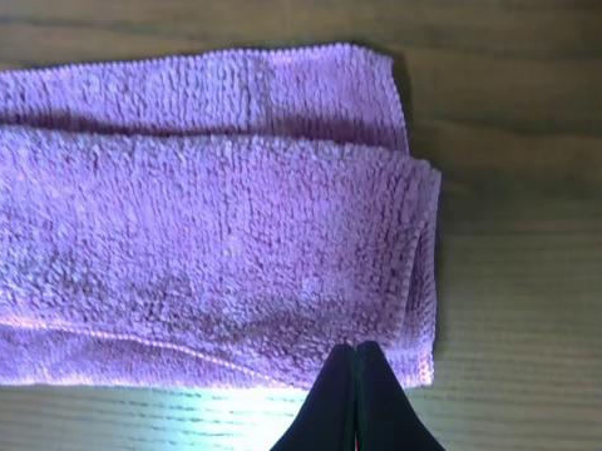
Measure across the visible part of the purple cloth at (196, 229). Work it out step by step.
Real size ≈ 12.0 cm
Edge pixels: (196, 57), (196, 386)
Size in pixels = 386 − 57 = 329 px
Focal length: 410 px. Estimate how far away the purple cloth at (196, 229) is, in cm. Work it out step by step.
Depth = focal length × real size ÷ size in pixels = 410 × 12.0 ÷ 329 = 15.0 cm
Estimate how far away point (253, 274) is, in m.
0.140
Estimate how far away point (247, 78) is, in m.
0.147
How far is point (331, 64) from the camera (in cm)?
14.4
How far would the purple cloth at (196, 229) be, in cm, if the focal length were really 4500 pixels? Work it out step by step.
Depth = focal length × real size ÷ size in pixels = 4500 × 12.0 ÷ 329 = 164.1 cm
